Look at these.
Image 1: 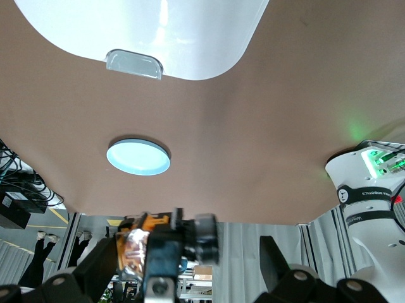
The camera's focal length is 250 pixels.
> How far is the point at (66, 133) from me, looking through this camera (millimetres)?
649
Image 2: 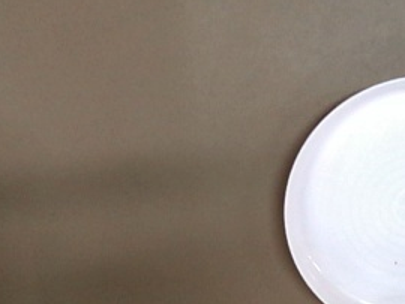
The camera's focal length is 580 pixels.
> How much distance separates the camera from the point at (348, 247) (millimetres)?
424
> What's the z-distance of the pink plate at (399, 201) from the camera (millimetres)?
419
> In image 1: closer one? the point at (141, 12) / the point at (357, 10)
point at (141, 12)
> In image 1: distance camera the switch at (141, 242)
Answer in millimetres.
238
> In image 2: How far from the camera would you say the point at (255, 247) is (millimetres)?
433
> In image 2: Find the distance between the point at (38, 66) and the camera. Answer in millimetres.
432
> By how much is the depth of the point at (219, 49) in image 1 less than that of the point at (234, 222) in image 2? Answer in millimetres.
161
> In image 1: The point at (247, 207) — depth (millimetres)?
1065
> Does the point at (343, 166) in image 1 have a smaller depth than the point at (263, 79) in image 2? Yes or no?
no
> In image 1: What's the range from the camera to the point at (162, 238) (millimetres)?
224
